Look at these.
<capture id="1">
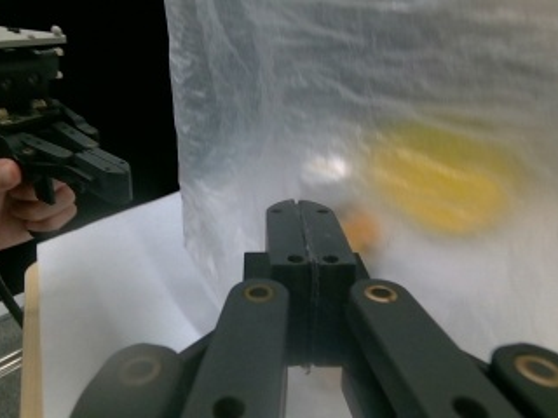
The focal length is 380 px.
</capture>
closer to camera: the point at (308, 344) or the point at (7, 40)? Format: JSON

{"value": "point at (308, 344)"}

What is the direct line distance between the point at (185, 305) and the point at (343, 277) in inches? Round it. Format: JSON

{"value_in": 12}

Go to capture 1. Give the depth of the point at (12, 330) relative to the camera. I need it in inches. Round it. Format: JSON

{"value_in": 54}

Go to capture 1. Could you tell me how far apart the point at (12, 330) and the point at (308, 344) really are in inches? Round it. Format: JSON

{"value_in": 67}

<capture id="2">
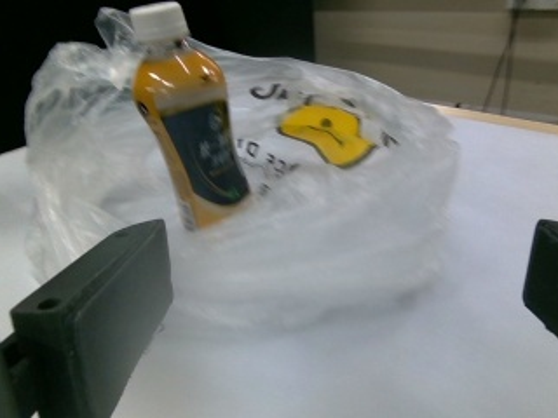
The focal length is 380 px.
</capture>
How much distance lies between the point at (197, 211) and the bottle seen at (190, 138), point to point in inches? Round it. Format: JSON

{"value_in": 2}

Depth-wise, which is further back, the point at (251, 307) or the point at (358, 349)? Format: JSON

{"value": "point at (251, 307)"}

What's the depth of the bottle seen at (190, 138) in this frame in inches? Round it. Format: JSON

{"value_in": 10}

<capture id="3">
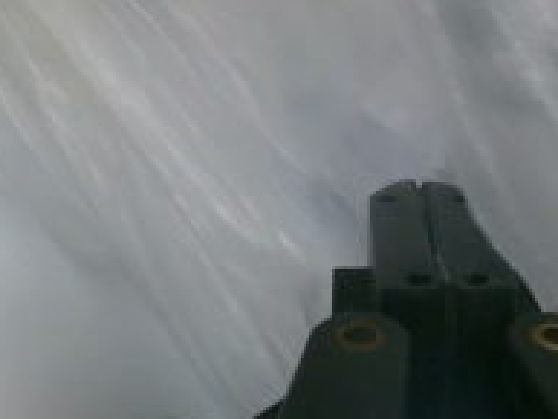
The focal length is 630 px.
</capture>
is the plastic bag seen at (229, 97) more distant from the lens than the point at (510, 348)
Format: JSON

{"value": true}

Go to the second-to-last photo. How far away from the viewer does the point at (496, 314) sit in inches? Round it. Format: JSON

{"value_in": 8}

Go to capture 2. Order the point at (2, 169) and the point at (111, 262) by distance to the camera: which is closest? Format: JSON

{"value": "point at (111, 262)"}

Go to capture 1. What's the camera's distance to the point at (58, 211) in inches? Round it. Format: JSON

{"value_in": 12}

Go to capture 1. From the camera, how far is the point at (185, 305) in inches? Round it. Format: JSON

{"value_in": 15}

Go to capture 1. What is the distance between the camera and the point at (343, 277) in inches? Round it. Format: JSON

{"value_in": 3}

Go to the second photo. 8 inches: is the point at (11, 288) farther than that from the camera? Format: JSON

{"value": true}

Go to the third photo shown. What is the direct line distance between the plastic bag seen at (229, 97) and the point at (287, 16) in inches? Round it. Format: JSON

{"value_in": 1}

